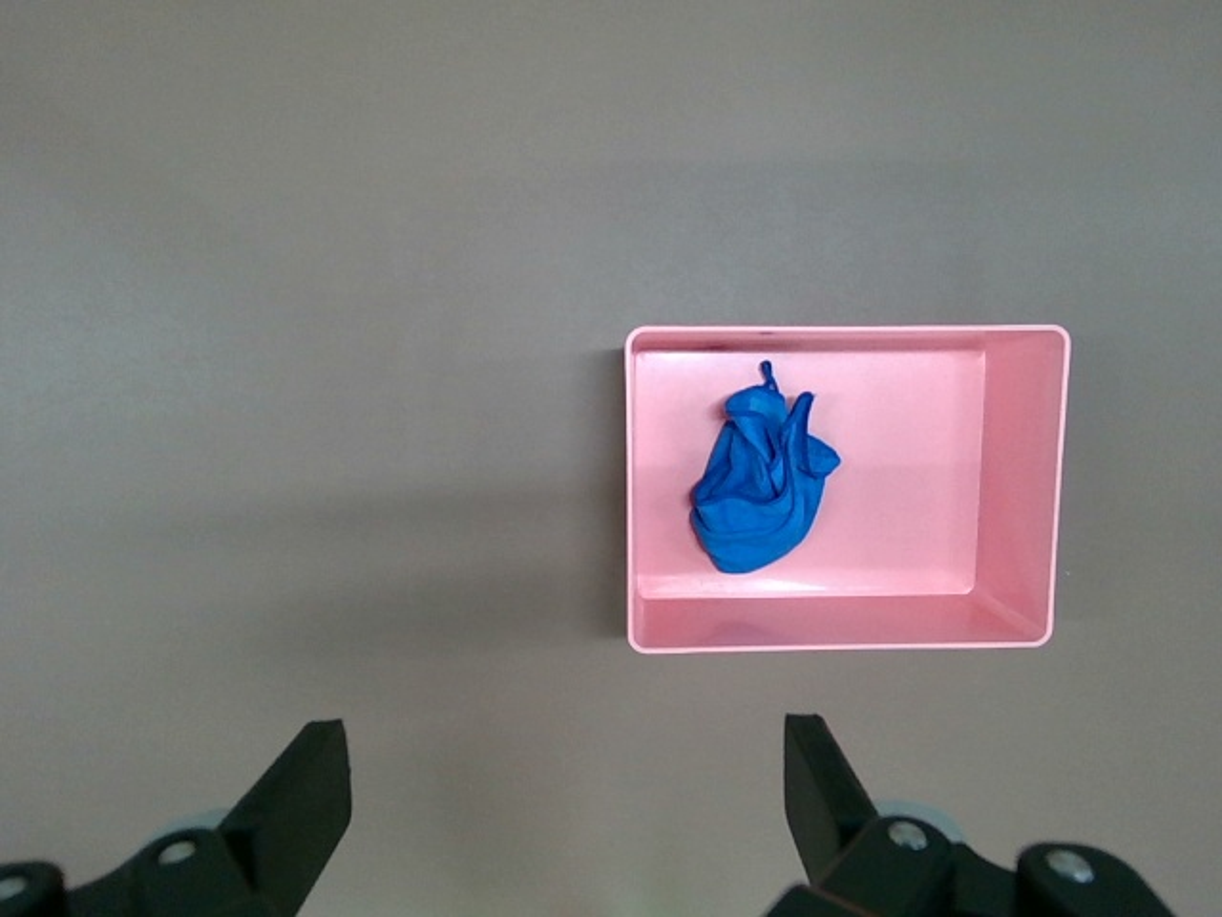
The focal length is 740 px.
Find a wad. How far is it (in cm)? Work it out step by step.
Location: (760, 484)
Opposite edges: (721, 569), (798, 396)
Size in pixels = √((798 − 721)² + (569 − 396)²) = 189 px
Physical size ≈ 15.7 cm
Depth = focal length × physical size / size in pixels = 740 × 15.7 / 189 = 61.5 cm
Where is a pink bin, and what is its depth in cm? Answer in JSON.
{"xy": [919, 461], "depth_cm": 63.2}
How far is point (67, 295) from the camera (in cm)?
60.9
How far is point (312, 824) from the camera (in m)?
0.131
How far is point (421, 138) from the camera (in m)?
0.594
